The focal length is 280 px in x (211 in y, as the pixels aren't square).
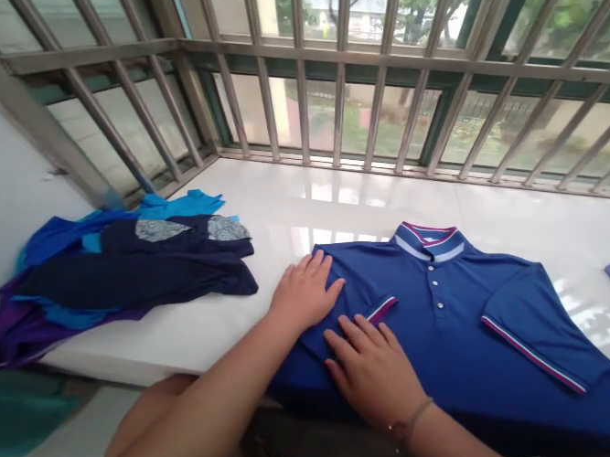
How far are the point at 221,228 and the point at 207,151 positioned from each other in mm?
462

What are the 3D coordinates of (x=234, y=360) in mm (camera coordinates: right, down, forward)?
(-82, 213, 436)

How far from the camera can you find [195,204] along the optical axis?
0.765 meters

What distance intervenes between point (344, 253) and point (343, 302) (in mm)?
135

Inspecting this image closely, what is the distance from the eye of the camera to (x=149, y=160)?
2.594ft

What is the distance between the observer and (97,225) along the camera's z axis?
0.614 metres

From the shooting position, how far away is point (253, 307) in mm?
566

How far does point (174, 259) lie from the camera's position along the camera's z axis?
59.5 cm

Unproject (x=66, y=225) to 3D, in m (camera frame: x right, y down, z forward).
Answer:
(-0.423, -0.017, 0.608)

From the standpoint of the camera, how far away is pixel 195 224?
0.675m

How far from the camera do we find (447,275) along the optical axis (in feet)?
1.899

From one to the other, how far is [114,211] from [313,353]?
0.541 meters

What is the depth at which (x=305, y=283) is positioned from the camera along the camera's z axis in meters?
0.565

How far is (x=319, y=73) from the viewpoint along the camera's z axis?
25.81 inches

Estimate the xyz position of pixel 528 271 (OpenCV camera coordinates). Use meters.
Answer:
(0.468, 0.123, 0.559)

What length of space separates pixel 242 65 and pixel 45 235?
2.251 feet
